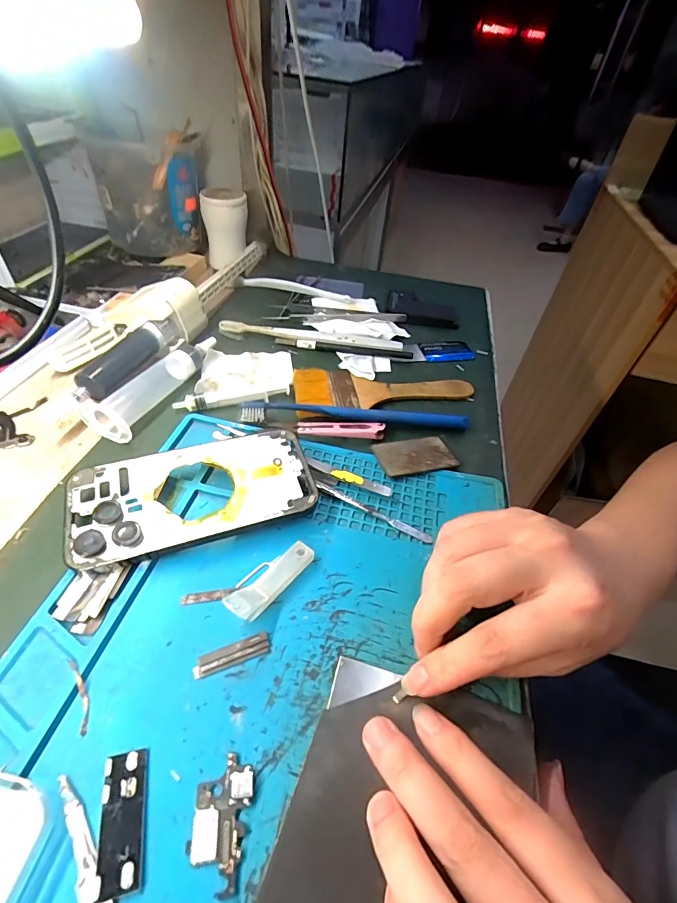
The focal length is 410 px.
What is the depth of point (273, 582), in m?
0.225
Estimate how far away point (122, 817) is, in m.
0.161
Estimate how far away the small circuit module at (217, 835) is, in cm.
16.5
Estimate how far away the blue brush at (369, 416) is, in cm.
33.4
